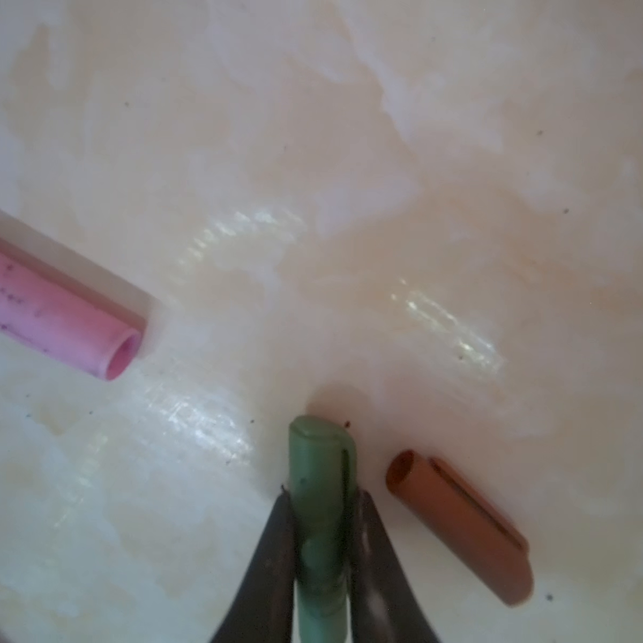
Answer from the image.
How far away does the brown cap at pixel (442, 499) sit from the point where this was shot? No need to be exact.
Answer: About 9 cm from the camera.
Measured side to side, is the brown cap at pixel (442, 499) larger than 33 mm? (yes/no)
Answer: No
